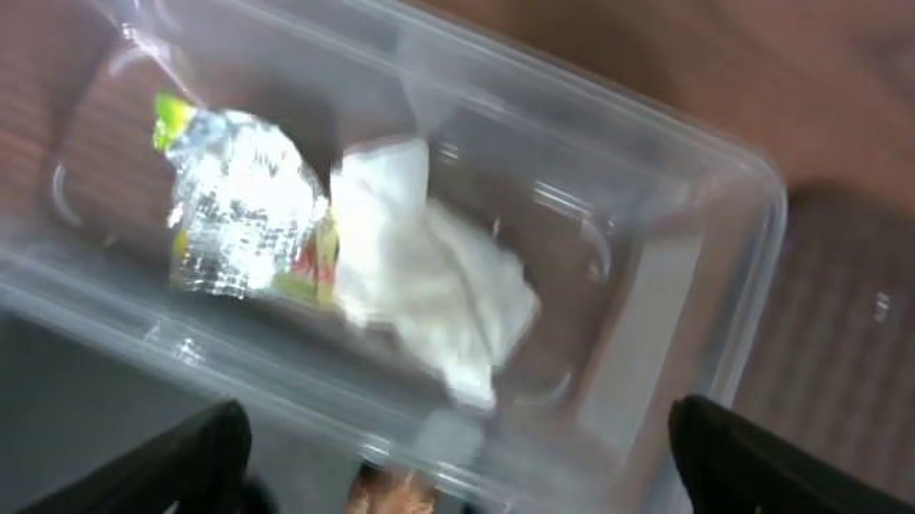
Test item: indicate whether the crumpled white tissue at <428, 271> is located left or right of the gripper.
left
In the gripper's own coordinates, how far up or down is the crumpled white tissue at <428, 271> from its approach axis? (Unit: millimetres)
down 29 mm
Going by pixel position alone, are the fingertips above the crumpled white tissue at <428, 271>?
no
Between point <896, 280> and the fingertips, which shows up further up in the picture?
point <896, 280>
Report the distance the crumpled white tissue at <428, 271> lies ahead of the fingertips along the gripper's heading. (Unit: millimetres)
120 mm
